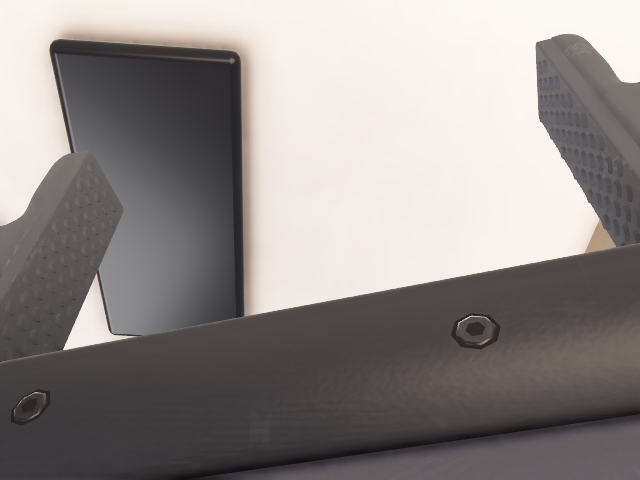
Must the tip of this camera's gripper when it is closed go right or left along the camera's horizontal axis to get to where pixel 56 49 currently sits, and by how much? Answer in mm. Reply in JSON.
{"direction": "left", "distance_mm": 90}

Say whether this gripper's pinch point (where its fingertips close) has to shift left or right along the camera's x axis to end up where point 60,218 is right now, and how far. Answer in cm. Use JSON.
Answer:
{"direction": "left", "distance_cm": 5.6}

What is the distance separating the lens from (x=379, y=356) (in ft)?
0.205

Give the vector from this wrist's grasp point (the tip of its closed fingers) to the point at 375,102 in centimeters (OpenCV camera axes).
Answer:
(2.4, -2.6, 7.9)

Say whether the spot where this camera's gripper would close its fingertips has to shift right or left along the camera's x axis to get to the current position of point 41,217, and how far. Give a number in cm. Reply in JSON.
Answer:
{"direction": "left", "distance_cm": 5.9}

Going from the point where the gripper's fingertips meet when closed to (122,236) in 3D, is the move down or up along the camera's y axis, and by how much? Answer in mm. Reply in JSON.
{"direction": "down", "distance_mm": 25}

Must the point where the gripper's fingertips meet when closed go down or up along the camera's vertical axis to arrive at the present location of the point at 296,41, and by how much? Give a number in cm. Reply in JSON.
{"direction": "up", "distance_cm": 4.4}

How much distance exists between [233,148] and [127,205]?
0.054m

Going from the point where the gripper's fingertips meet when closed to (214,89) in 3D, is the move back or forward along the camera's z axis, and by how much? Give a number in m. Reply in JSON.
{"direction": "forward", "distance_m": 0.068}

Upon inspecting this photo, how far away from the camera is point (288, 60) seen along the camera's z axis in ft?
0.732

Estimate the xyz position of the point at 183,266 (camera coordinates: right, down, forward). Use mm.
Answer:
(-61, 12, 275)

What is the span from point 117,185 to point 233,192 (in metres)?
0.047

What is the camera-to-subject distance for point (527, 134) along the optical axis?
0.241 metres

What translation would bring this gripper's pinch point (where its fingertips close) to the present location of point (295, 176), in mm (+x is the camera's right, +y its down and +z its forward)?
(-8, 0, 100)

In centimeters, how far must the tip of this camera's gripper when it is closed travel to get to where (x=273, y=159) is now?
9.7

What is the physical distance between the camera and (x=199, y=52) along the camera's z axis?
0.706ft

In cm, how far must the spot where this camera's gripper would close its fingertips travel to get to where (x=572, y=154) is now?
6.2

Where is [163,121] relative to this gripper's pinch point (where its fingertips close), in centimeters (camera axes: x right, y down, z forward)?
(-5.6, -1.8, 7.6)

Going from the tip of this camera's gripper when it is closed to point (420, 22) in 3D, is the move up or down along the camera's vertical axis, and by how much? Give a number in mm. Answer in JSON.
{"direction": "up", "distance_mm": 49}

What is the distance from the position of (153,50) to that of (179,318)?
0.434 feet
